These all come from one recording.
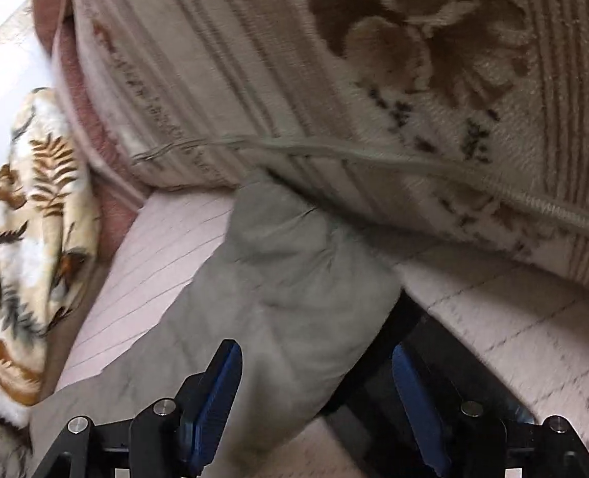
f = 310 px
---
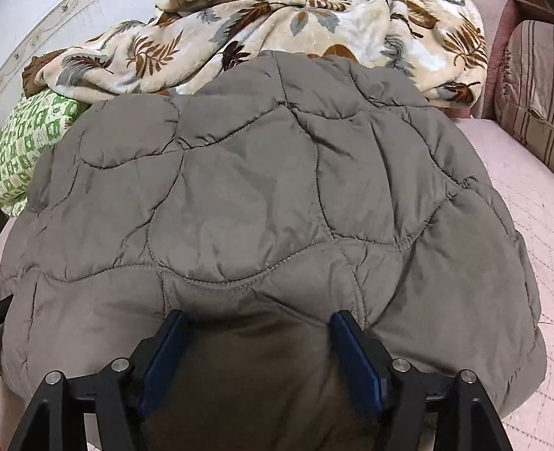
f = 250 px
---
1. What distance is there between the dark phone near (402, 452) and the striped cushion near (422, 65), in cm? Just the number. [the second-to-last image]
15.8
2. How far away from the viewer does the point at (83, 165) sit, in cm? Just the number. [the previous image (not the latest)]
41.8
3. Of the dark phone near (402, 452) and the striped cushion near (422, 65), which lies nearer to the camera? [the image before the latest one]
striped cushion
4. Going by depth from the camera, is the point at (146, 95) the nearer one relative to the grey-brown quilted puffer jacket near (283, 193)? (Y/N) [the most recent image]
N.
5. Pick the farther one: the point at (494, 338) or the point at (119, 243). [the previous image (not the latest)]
point at (119, 243)
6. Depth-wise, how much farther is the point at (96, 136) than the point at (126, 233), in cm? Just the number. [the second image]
2.8
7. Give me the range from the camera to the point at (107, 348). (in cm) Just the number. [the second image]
9.6
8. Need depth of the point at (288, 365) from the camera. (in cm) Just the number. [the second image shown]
9.8
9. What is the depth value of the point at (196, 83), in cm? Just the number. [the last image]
35.6
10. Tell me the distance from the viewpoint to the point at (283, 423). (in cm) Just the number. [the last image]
8.4
